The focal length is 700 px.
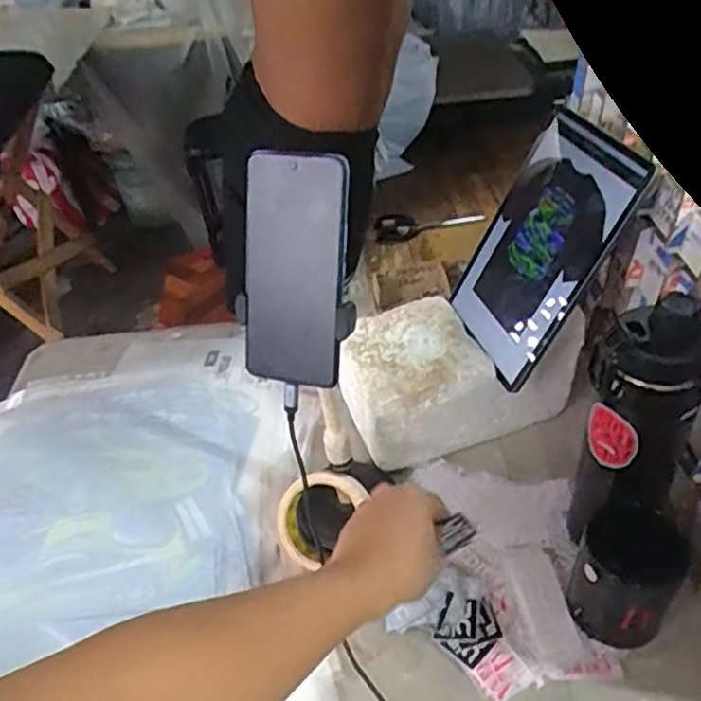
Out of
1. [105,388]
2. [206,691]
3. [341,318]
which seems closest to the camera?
[206,691]

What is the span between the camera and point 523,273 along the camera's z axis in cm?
71.6

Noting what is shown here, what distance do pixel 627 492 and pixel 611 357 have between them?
129mm

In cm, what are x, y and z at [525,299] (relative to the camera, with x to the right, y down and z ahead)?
(17.6, -5.1, 70.7)

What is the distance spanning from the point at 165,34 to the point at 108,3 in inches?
11.25

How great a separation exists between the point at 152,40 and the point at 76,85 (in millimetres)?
299

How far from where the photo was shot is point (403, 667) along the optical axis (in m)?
0.609

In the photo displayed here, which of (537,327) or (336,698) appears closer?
(336,698)

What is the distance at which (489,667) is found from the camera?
1.949 ft

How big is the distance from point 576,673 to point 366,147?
2.458 feet

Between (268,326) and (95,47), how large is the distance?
211.3 cm

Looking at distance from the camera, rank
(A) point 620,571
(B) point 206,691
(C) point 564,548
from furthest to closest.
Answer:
(C) point 564,548 → (A) point 620,571 → (B) point 206,691

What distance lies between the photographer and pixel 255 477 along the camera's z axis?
769mm

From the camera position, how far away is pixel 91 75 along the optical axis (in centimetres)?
233.2

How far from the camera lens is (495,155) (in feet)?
4.443

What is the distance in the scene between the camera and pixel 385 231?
1.194 m

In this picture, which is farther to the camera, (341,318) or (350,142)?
(350,142)

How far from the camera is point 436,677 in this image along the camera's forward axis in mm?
599

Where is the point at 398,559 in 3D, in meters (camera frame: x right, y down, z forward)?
(0.034, 0.148, 0.497)

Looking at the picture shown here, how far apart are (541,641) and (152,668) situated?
39.0 centimetres

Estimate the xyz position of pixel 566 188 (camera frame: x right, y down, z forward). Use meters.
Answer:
(0.208, -0.156, 0.678)

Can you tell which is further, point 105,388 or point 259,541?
point 105,388

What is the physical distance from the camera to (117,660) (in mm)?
331
